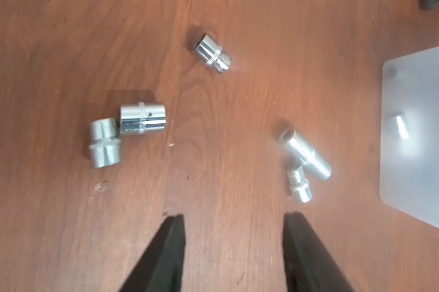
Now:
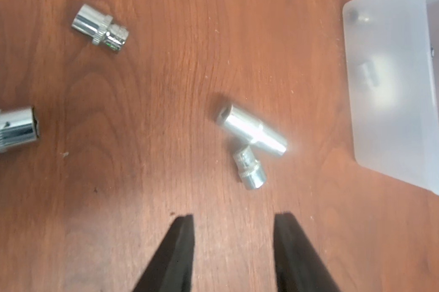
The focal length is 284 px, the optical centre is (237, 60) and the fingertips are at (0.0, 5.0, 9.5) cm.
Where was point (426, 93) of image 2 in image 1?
out of view
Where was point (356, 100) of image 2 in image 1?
[386, 145]
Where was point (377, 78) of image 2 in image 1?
[408, 129]
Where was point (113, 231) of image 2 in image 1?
[194, 214]
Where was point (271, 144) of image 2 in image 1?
[319, 168]
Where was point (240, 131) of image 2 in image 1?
[297, 152]
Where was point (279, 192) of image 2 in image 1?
[316, 210]
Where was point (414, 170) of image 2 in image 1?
[434, 212]
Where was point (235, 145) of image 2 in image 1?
[290, 163]
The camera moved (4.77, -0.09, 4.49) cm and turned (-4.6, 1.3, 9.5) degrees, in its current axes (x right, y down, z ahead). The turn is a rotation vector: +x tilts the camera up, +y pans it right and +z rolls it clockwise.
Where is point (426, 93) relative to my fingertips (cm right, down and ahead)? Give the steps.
Same point in image 1: out of view, so can't triangulate
Depth ≈ 18.1 cm
Right of the camera ≈ 12.1 cm
Down from the camera ≈ 1.9 cm
Offset = (right, down, depth) − fingertips = (12.1, 1.9, 18.1) − (0.0, 5.0, 9.5) = (12.1, -3.1, 8.6) cm
Would closing now pinch that exact spot? no
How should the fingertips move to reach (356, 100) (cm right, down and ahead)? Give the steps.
Same point in image 1: (386, 145)
Lens distortion: small
Without the rotation = (386, 145) rotated by (4.6, -1.3, -9.5) degrees = (385, 96)
Disparity in x = 385 − 356 = 29 px
Pixels from centre = 385 − 237 = 148 px
Depth = (focal length × move right − pixels from centre × move ahead) ÷ disparity = (284 × 4.77 − 148 × 4.49) ÷ 29 = (1354.68 − 664.52) ÷ 29 = 690.16 ÷ 29 = 23.8 cm
Right of the camera ≈ 10.1 cm
Down from the camera ≈ 3.1 cm
Offset = (right, down, depth) − fingertips = (10.1, 3.1, 23.8) − (0.0, 5.0, 9.5) = (10.1, -1.9, 14.3) cm
Would closing now pinch that exact spot? no
